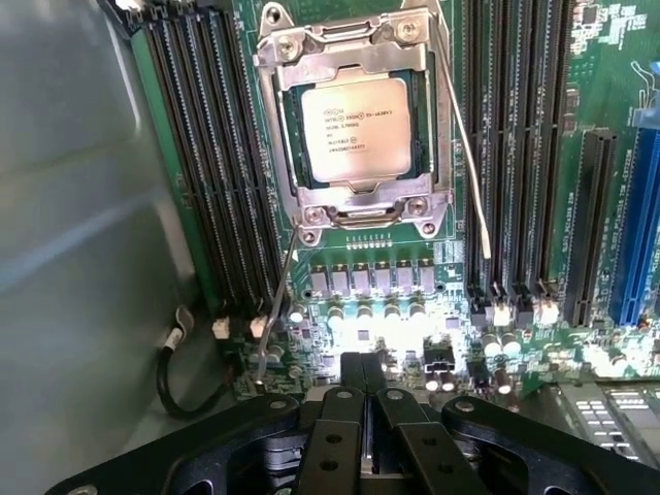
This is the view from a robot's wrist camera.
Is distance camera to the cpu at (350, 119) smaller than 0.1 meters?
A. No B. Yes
A
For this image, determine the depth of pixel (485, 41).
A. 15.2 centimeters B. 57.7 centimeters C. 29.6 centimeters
A
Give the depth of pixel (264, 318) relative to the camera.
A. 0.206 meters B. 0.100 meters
A
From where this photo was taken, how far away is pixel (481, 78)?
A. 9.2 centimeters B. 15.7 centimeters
B
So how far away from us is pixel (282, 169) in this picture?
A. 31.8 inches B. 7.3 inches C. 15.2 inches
B
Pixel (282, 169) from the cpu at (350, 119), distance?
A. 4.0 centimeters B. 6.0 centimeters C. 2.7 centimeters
A
